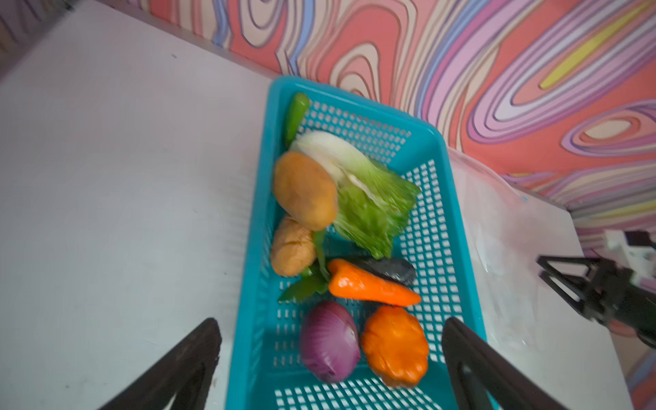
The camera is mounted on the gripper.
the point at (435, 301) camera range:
30.0 cm
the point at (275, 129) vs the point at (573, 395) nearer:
The point at (275, 129)
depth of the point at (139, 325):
23.0 cm
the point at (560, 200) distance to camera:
65.8 cm
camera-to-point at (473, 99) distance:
43.7 cm
